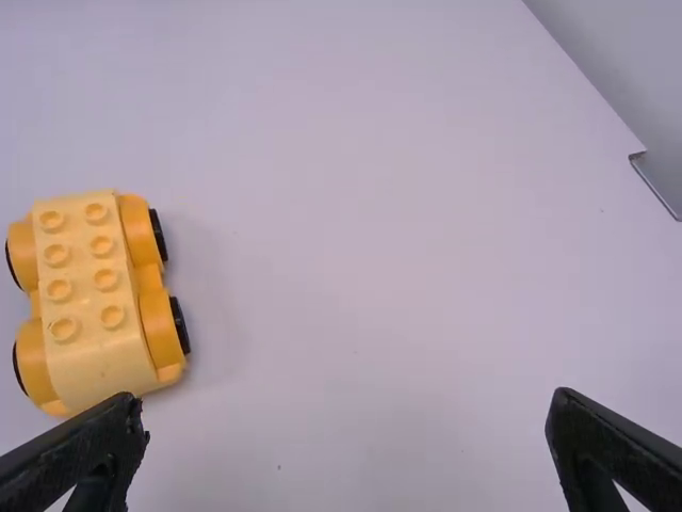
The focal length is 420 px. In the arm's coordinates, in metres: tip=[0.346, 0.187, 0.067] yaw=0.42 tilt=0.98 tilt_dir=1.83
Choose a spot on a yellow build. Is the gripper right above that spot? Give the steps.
Yellow build: at (104, 333)
Spot straight below the gripper: (293, 453)
Gap right in the image ≈ -0.076 m
Gap up in the image ≈ 0.035 m
Image right, in the arm's axes = (cos(yaw), sin(yaw)) = (cos(0.42), sin(0.42)) = (0.913, 0.408)
Image up, in the arm's axes = (-sin(yaw), cos(yaw)) = (-0.408, 0.913)
Move = gap right × image right + gap up × image up = -0.076 × (0.913, 0.408) + 0.035 × (-0.408, 0.913) = (-0.084, 0.001) m
Target = tip + move = (0.346, 0.187) + (-0.084, 0.001) = (0.262, 0.188) m
Length of the move = √((-0.084)² + 0.001²) = 0.084 m
Lined up (within 0.02 m)? 0.084 ≥ 0.02, so no
